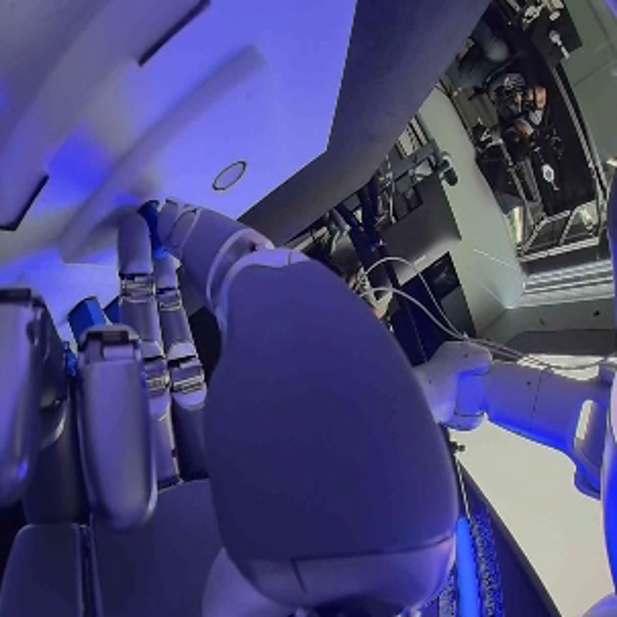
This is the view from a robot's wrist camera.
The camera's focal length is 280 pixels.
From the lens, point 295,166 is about 23.7 cm away.
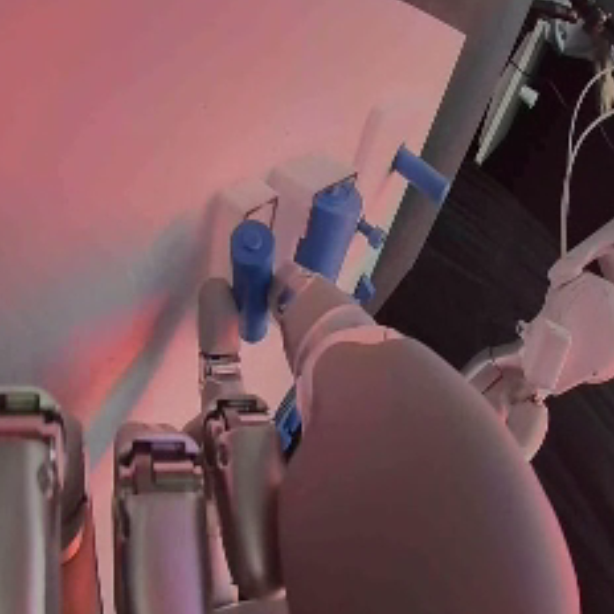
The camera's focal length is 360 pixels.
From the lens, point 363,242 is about 29.0 cm away.
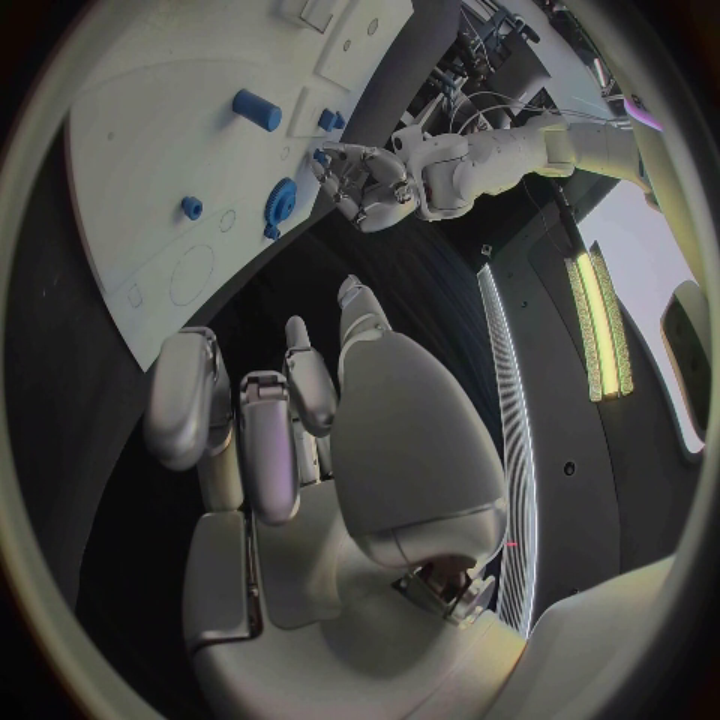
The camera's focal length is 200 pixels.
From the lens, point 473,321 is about 193.1 cm away.
